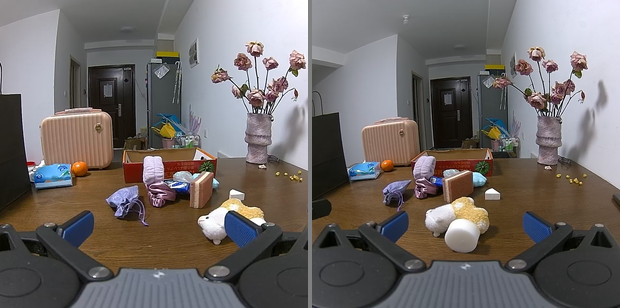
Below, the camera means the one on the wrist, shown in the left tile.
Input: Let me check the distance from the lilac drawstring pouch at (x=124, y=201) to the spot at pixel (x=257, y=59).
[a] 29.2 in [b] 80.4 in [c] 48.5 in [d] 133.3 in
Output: c
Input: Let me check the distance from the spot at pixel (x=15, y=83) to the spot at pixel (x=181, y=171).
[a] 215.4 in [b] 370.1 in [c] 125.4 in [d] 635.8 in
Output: c
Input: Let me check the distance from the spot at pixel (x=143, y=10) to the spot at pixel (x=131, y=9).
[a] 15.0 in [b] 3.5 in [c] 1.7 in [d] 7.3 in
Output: d
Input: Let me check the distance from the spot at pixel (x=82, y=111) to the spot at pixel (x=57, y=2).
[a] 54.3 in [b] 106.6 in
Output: b
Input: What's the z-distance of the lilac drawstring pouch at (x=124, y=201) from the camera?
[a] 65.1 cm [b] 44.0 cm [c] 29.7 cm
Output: b
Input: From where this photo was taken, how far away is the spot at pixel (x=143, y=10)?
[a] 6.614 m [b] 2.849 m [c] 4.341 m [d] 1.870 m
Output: b
